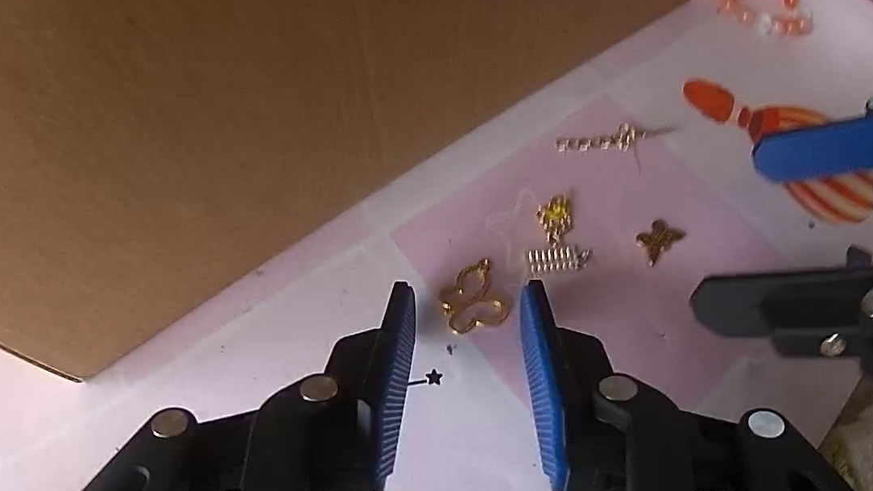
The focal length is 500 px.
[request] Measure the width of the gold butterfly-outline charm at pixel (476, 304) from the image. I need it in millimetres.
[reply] 16 mm wide.
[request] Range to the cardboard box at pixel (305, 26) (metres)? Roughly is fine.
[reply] It's 0.09 m away.
